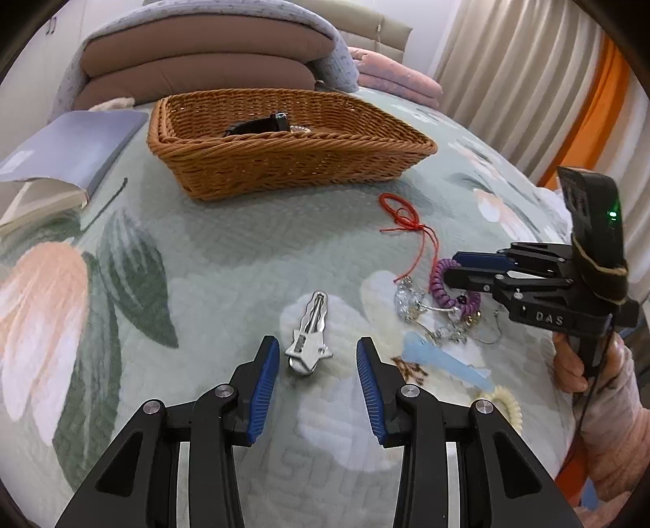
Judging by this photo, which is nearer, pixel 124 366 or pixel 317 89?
pixel 124 366

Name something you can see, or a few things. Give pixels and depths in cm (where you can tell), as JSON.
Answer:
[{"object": "cream coil hair tie", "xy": [506, 406]}, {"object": "blue book", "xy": [69, 150]}, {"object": "silver hair clip", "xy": [310, 334], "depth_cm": 12.9}]

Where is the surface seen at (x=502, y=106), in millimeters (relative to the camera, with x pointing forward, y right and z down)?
(1122, 1327, -1244)

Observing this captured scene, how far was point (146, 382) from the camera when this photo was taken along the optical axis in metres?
0.097

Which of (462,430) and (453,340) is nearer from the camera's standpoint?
(462,430)

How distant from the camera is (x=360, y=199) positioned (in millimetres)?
231

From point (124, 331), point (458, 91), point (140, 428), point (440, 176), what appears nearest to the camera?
point (140, 428)

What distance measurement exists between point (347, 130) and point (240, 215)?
24.2 cm

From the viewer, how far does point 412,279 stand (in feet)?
0.600

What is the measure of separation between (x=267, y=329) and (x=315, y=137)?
0.438ft

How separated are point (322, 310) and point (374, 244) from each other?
0.081 meters

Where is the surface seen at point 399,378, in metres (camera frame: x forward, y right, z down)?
(0.085, 0.030, 0.038)

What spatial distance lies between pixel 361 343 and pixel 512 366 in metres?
0.154

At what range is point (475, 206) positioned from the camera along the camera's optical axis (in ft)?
1.029

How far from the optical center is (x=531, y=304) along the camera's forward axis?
11.7 centimetres

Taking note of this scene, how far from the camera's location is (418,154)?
221mm

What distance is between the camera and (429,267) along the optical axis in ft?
0.647

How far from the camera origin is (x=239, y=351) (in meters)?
0.121
